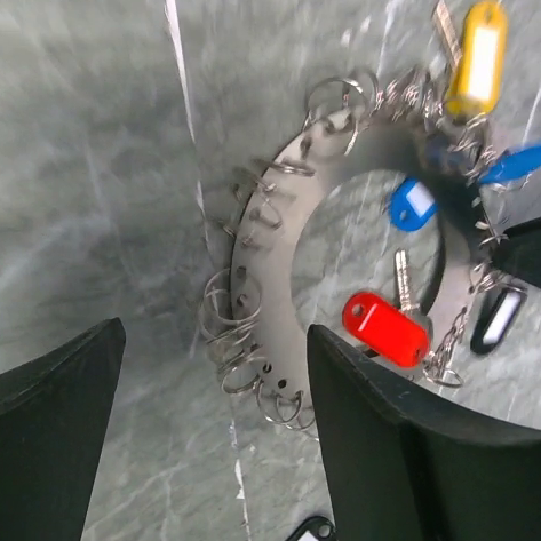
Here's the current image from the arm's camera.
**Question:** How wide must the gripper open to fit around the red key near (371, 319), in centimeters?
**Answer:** Somewhere near 2.2 centimeters.

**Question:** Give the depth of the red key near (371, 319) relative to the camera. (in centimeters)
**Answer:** The depth is 20.7 centimeters.

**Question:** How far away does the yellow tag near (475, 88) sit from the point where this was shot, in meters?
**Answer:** 0.199 meters.

